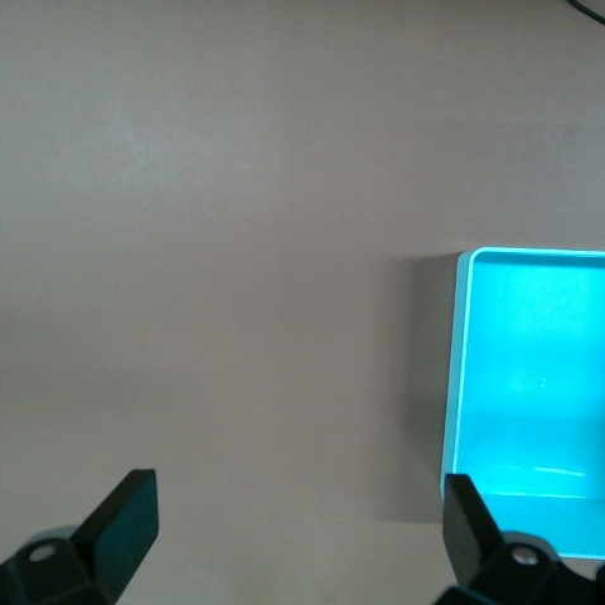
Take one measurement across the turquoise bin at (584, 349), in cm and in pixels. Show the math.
Actual size ~ 32.1 cm
Opposite edges: (569, 556), (593, 252)
Apparent size = sqrt((593 - 569)**2 + (556 - 252)**2) = 305 px
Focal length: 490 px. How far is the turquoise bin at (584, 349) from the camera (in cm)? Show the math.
Depth = focal length * actual size / apparent size = 490 * 32.1 / 305 = 51.6 cm
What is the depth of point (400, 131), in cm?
52.9
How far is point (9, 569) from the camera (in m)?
0.10
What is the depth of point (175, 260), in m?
0.56
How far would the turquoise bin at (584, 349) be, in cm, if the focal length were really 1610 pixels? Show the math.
Depth = focal length * actual size / apparent size = 1610 * 32.1 / 305 = 169.4 cm
